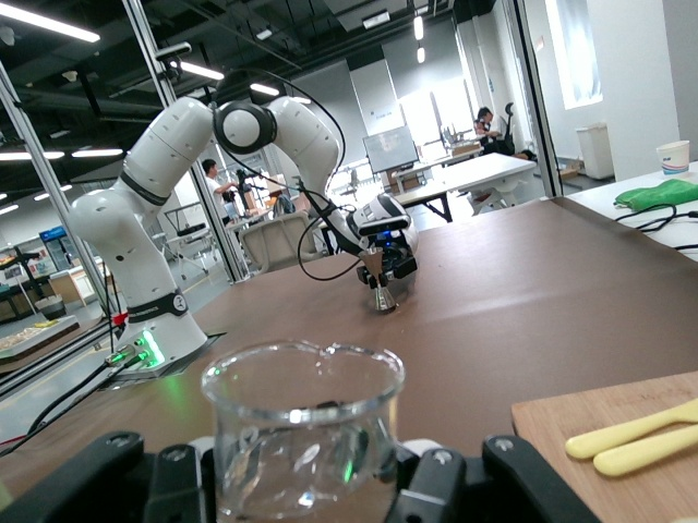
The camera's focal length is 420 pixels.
**If you stretched a string from pixel x=207, y=411 straight to pixel x=295, y=307, how long would it be? Tell me briefly.**
0.419 m

**how far away is pixel x=317, y=496 from the camera in this shot
Tell me briefly.**
Around 0.108 m.

**Estimate the true distance between pixel x=129, y=201 and pixel x=317, y=496. Tell me briefly.**
Just about 0.876 m.

**Which has the lower depth value, pixel x=295, y=307 or pixel x=271, y=241? Answer in a sentence.**
Pixel x=295, y=307 sits closer.

